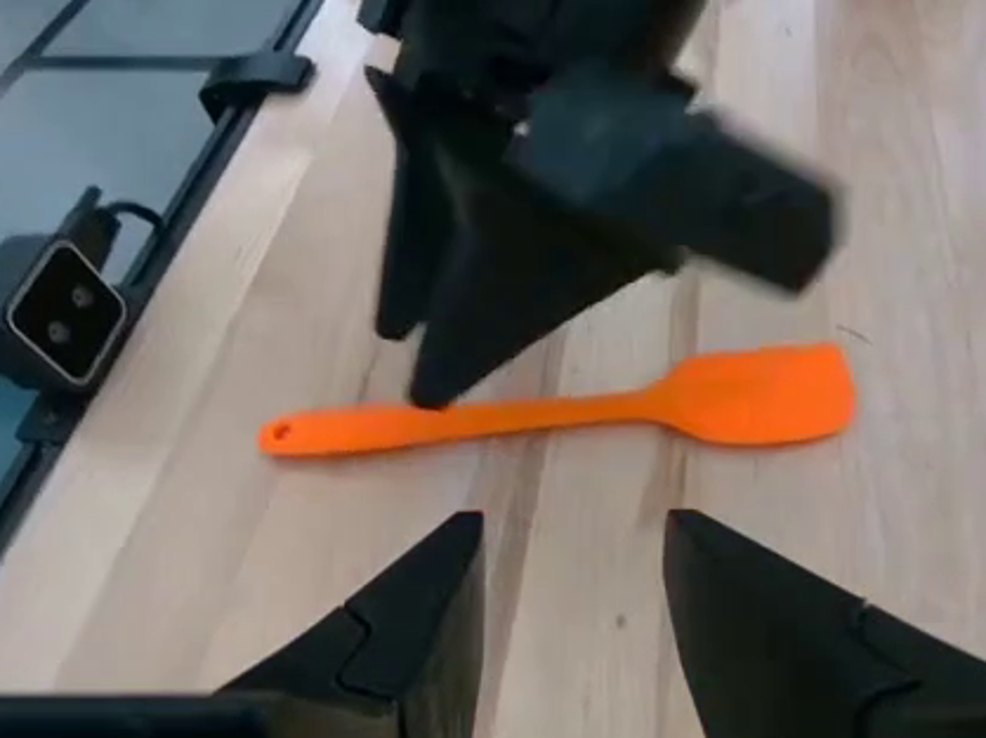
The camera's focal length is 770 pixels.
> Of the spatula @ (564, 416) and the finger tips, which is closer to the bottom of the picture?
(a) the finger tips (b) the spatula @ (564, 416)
(a) the finger tips
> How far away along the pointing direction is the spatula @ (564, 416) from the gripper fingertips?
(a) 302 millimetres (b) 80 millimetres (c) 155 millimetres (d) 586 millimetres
(c) 155 millimetres
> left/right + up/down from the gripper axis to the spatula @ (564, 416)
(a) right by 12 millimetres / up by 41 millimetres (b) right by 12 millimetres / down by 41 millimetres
(b) right by 12 millimetres / down by 41 millimetres
